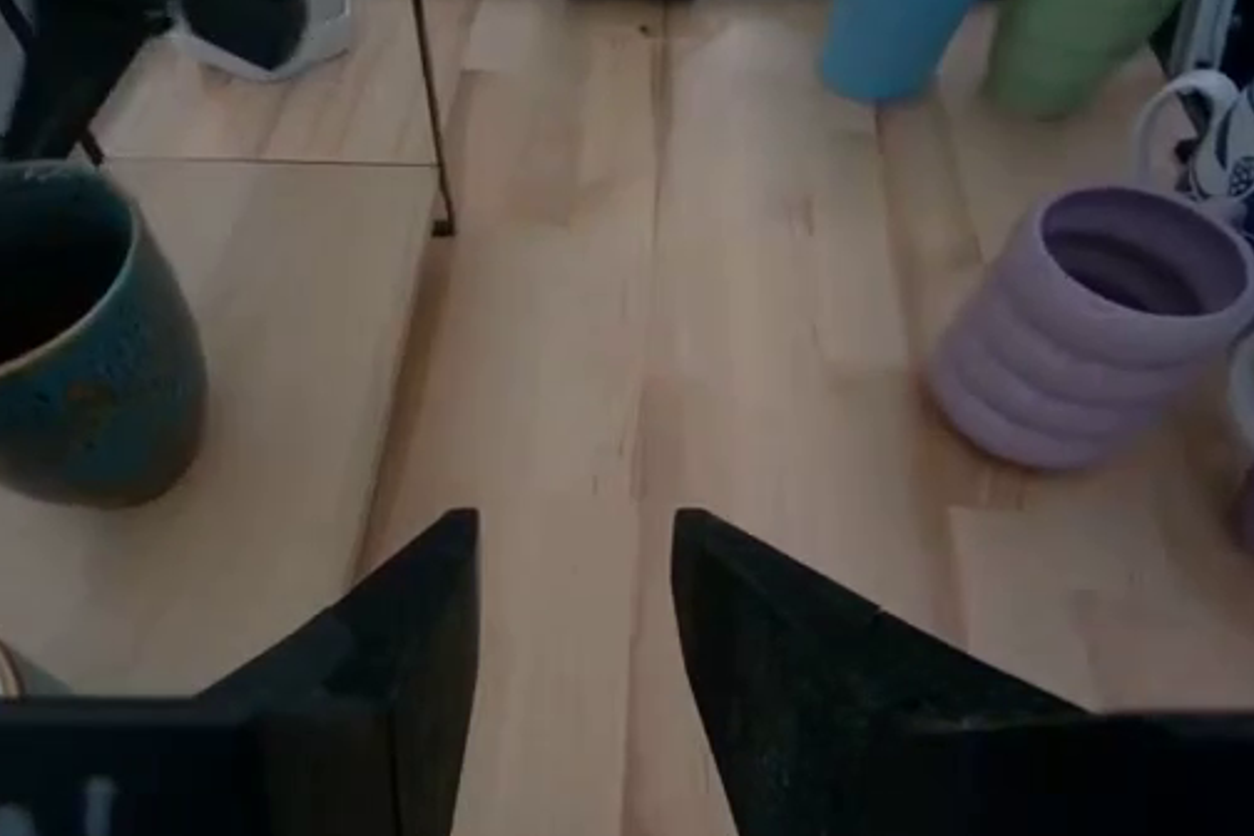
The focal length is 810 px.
Verify: width of the cup located at (1160, 279) > 4 centimeters? Answer yes or no.
Answer:
Yes
Estimate the true distance between the cup located at (1160, 279) and the handle located at (1202, 83). Round it.
Answer:
12 centimeters
